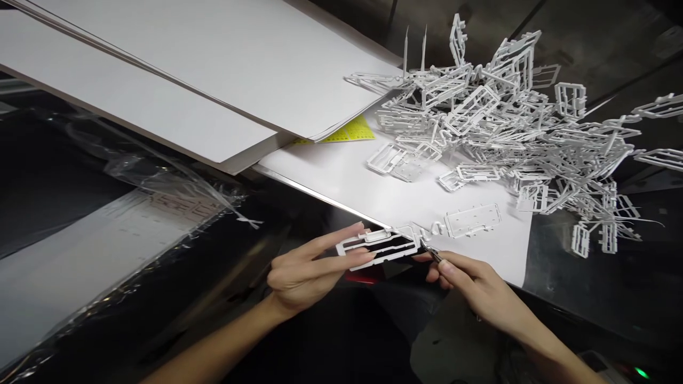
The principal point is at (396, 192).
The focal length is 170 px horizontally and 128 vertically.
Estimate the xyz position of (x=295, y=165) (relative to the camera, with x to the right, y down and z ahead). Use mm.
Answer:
(-152, -53, 254)

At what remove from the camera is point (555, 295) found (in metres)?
0.312

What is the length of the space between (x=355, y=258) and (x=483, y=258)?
0.236m

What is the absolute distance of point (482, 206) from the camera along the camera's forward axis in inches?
8.93

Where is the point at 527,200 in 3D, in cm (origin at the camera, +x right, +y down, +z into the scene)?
(27.1, 2.4, 35.2)

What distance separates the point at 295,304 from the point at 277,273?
0.056 meters

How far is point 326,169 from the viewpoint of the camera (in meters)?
0.267

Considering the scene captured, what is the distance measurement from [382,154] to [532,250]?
38.4 centimetres

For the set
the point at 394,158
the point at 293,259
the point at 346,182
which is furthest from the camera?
the point at 394,158

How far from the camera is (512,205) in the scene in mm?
367

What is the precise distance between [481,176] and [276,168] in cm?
34.9

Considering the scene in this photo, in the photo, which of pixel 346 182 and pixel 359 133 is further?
pixel 359 133

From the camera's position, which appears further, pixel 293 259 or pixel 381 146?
pixel 381 146

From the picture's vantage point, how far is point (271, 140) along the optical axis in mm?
235

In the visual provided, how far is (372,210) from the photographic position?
0.259 m

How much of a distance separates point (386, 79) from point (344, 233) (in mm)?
351

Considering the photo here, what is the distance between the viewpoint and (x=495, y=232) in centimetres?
32.2

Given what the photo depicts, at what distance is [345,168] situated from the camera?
279 mm

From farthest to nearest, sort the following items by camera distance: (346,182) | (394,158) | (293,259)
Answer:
(394,158) → (346,182) → (293,259)

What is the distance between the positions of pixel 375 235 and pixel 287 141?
0.231 meters

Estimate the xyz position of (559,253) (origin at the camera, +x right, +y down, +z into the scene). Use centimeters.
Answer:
(34.7, 17.5, 36.2)

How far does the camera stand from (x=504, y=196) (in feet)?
1.215
